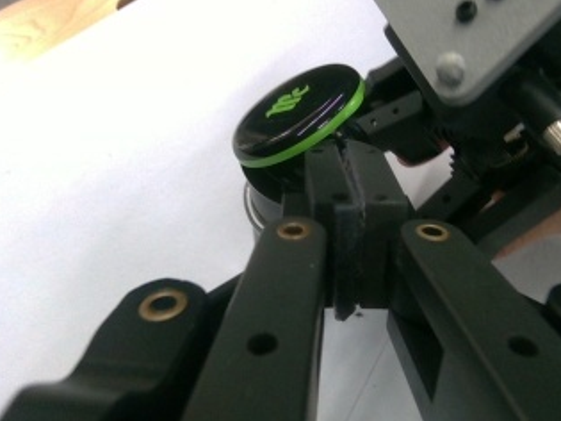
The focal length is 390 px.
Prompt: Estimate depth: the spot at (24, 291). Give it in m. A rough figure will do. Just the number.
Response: 0.20

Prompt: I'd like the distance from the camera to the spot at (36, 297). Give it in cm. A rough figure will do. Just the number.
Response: 20

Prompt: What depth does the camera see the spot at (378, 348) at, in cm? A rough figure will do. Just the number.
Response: 19

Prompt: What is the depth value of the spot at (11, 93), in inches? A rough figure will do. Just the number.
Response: 11

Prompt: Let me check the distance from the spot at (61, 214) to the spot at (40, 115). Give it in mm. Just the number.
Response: 81

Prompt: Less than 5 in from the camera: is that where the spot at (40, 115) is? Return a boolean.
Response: false

